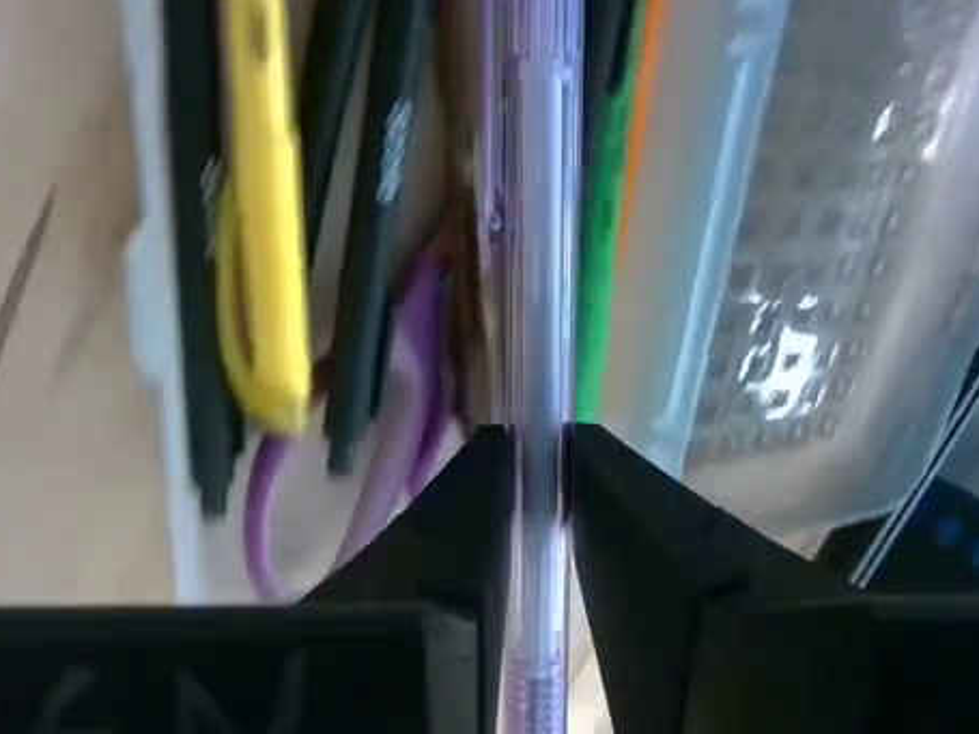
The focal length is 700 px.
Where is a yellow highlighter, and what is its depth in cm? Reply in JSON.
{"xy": [259, 205], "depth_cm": 11.5}
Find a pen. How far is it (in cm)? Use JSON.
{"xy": [373, 186], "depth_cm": 13.5}
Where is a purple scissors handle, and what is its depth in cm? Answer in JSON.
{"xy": [420, 418], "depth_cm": 16.7}
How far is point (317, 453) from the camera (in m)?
0.169
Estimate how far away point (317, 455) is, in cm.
17.0
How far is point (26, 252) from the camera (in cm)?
12.5
